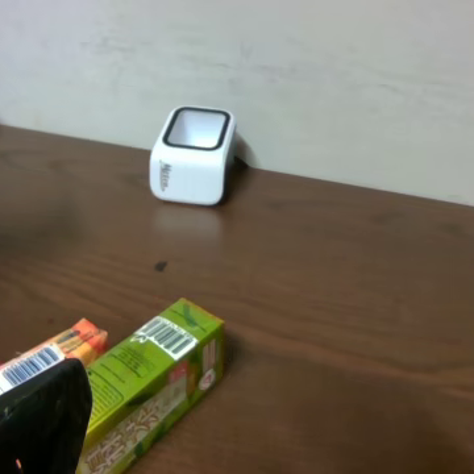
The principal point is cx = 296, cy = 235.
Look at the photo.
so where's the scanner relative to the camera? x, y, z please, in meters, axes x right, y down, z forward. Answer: [-0.115, -0.088, 0.476]
